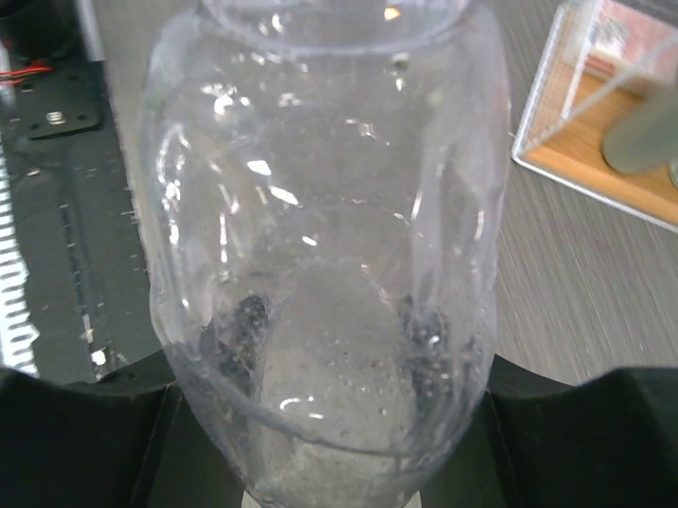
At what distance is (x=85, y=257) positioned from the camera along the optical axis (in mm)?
362

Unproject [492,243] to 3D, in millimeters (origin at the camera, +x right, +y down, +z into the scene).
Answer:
(147, -9, 402)

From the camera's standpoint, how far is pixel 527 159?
1.365 feet

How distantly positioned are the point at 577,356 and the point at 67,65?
55.8 centimetres

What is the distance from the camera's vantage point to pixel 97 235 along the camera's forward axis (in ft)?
1.202

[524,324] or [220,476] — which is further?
[524,324]

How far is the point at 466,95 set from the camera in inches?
15.82

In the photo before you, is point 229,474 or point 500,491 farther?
point 229,474

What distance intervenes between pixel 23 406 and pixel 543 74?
512 mm

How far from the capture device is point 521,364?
390 mm

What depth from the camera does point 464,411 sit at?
2.96 inches

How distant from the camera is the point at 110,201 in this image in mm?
372

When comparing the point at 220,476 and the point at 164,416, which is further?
the point at 220,476

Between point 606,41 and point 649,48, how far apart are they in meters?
0.046

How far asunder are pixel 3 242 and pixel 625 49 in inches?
24.14

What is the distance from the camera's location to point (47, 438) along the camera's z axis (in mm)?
45

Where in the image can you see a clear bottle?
(317, 265)

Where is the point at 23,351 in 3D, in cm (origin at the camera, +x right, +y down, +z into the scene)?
(-26.6, 8.3, 34.4)
